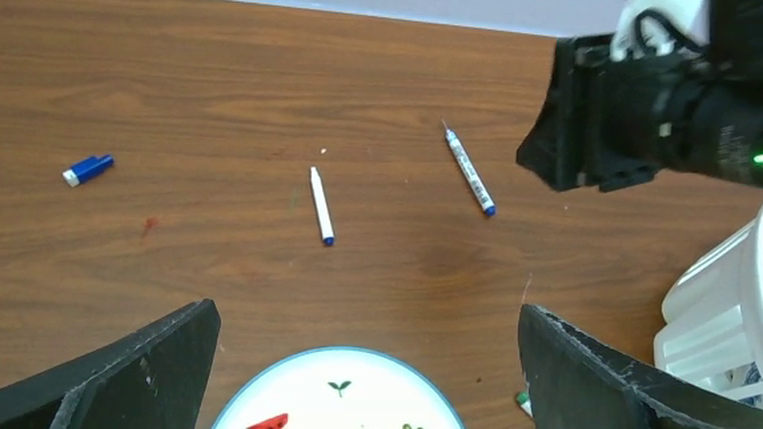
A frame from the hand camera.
The TCP must translate sideways to align with the white basket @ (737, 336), by 267 mm to the right.
From the hand's current position, the white pen @ (328, 239) is to the left.
Depth-wise, along the approach, the white pen @ (328, 239) lies in front of the fingers by 228 mm.
The gripper's remaining advance to be level with the white basket is 116 mm.
